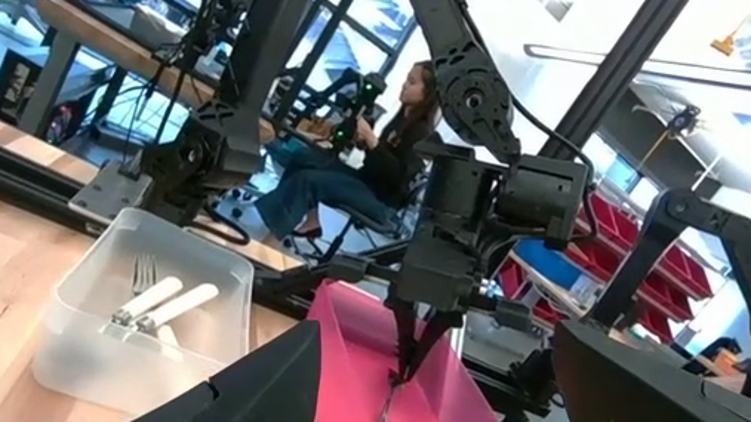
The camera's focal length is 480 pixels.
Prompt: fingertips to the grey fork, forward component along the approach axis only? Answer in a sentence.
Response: I'd say 31.9 cm.

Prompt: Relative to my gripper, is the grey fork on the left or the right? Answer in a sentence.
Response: That's left.

